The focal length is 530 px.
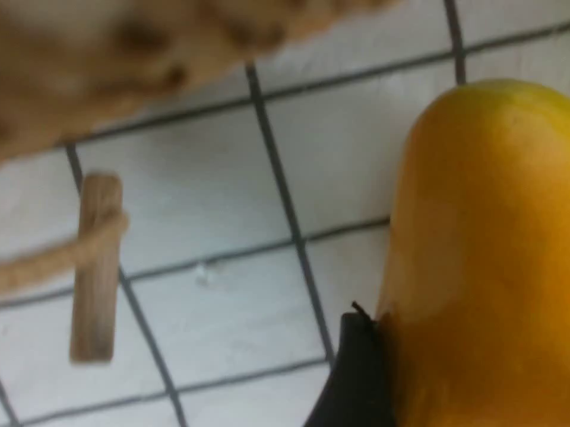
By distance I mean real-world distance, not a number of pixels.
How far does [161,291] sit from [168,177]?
3.5 cm

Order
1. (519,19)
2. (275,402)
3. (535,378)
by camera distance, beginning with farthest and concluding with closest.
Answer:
(275,402) > (519,19) > (535,378)

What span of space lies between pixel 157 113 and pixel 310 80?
0.135 feet

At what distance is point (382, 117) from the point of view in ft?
0.47

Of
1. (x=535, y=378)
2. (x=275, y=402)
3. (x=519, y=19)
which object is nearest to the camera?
(x=535, y=378)

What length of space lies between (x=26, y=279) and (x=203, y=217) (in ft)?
0.18

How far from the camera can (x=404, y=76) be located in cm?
14.0

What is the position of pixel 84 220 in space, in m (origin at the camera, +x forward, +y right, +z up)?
(0.149, -0.054, -0.002)

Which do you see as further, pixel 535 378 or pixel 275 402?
pixel 275 402

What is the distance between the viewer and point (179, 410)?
0.17 m

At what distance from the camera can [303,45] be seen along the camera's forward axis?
5.43 inches

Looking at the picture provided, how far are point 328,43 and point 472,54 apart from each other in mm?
38

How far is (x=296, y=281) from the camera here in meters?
0.16

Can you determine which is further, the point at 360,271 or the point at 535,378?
the point at 360,271

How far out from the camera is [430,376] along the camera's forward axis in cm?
8.4

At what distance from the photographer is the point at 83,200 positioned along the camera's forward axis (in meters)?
0.15

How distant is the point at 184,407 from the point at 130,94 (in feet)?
0.32

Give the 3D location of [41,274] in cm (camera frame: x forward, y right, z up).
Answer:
(15.7, -6.9, -1.8)

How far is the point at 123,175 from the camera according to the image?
0.15 m

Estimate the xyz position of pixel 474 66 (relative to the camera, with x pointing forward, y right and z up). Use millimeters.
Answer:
(139, 49, 38)

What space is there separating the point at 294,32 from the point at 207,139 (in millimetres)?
36

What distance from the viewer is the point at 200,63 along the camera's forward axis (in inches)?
5.24

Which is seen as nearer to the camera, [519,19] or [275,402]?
[519,19]
